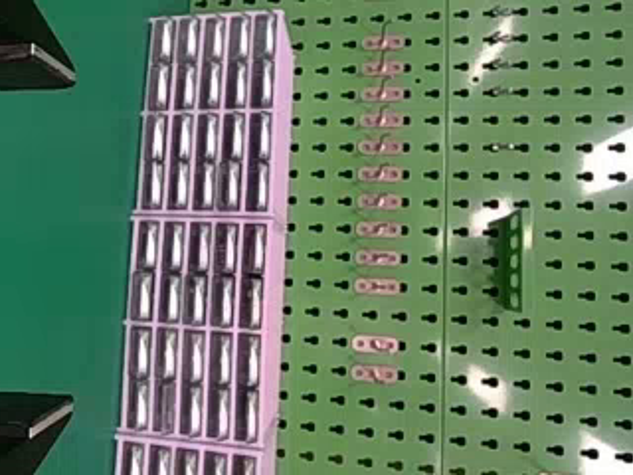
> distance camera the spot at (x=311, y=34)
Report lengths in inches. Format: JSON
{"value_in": 32.1}
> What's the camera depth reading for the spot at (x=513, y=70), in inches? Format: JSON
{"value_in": 30.7}
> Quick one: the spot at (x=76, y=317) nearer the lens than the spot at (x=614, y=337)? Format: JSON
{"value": true}
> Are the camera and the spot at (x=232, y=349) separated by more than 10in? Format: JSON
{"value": true}
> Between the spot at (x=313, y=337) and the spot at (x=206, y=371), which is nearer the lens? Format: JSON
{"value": "spot at (x=206, y=371)"}
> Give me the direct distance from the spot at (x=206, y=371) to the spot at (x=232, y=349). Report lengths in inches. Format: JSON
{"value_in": 1.9}
